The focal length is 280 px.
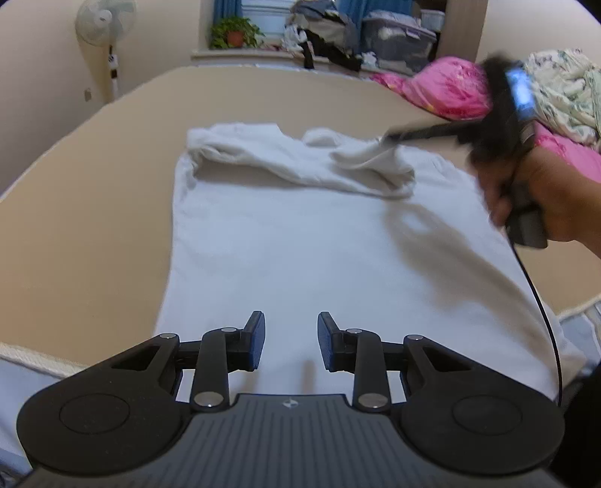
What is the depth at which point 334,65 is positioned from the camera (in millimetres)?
1753

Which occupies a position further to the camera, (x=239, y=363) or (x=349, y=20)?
(x=349, y=20)

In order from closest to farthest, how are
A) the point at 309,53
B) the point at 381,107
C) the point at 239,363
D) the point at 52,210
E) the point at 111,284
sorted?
the point at 239,363 → the point at 111,284 → the point at 52,210 → the point at 381,107 → the point at 309,53

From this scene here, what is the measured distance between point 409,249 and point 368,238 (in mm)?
50

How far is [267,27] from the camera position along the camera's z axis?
6.235 feet

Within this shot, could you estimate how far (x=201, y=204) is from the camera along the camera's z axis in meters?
0.323

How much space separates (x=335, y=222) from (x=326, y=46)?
2.068 metres

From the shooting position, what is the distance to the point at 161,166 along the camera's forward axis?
0.386 meters

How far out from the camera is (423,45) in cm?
165.8

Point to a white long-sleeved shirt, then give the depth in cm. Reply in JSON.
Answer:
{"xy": [300, 240], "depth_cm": 29.7}

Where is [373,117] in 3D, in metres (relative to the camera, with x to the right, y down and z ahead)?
(0.230, -0.409, 0.741)

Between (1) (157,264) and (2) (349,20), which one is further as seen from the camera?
(2) (349,20)

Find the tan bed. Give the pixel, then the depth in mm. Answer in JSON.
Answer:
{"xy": [86, 195], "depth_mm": 315}

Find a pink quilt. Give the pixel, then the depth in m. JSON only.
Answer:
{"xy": [455, 86], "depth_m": 0.964}

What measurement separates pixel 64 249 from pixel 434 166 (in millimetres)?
585

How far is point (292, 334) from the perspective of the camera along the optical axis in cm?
21.4

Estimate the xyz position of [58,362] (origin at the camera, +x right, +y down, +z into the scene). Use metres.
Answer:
(-0.185, 0.082, 0.155)

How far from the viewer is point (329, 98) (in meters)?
0.844

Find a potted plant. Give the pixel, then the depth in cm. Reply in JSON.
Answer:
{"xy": [235, 33], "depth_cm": 173.1}

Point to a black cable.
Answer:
(546, 319)

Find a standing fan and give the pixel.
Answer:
[105, 26]

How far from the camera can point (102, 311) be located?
0.659 ft

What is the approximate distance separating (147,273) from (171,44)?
6.915 feet
